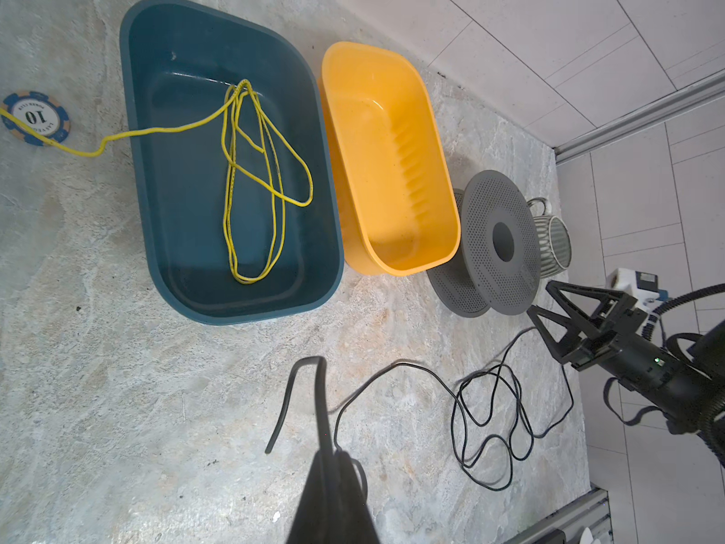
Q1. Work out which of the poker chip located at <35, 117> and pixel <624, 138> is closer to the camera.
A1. The poker chip located at <35, 117>

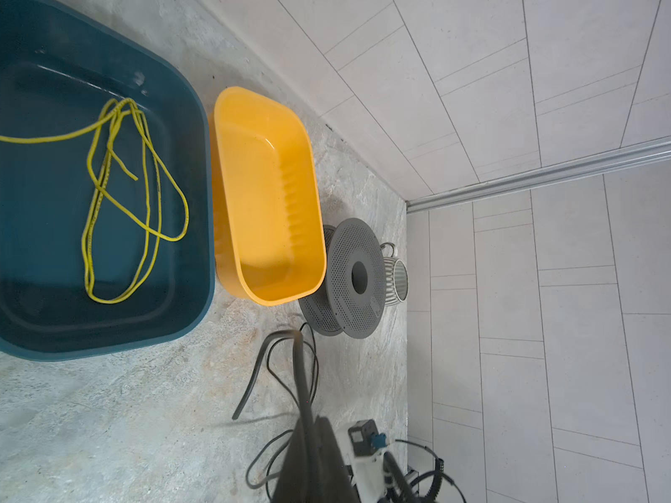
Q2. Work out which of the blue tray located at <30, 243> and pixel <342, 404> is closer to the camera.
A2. The blue tray located at <30, 243>

